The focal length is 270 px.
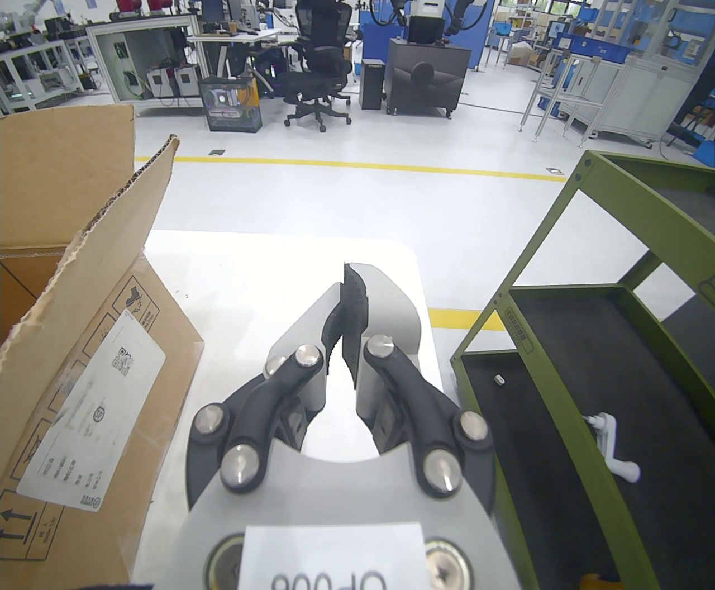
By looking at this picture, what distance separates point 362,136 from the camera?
8.284 feet

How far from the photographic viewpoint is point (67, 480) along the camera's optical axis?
15.7 centimetres

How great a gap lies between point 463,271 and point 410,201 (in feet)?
2.21

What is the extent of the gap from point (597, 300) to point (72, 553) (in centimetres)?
99.3

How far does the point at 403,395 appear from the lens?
77 millimetres

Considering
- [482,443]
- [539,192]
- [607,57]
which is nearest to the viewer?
[482,443]

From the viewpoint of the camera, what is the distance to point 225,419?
7.2cm

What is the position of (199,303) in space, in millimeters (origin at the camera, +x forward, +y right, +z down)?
(392, -210, 24)

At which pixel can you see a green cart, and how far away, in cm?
(559, 346), 55.8 cm

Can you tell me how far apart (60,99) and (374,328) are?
588.1 cm

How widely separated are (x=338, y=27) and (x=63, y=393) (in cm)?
330.4

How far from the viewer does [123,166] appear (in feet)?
0.72

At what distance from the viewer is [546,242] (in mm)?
1537

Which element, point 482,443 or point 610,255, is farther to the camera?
point 610,255

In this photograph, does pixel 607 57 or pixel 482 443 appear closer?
pixel 482 443

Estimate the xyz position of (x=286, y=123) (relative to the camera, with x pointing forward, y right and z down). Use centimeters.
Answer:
(262.4, -56.4, -162.9)

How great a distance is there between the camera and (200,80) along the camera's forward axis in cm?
229.6

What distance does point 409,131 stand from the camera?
8.765 feet
